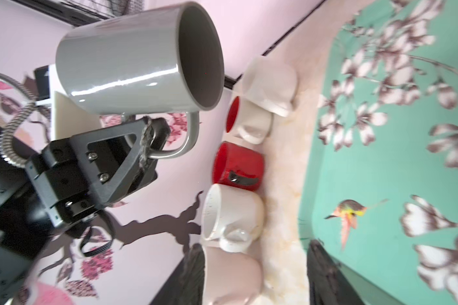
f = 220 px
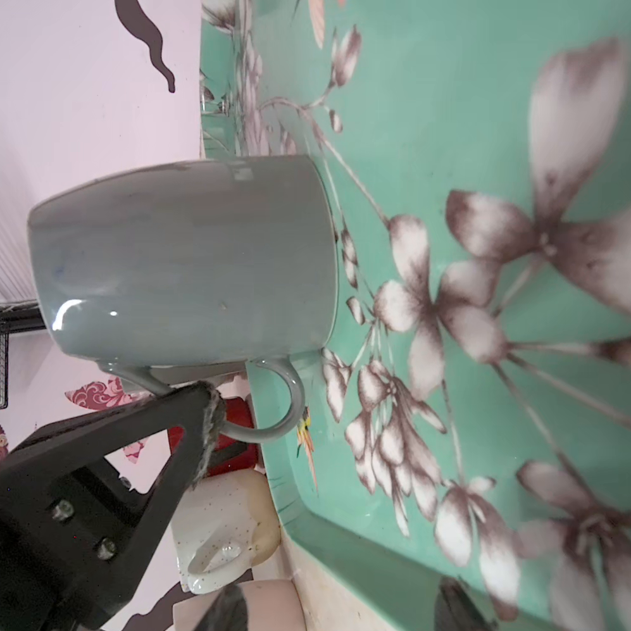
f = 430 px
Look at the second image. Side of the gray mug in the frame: left.
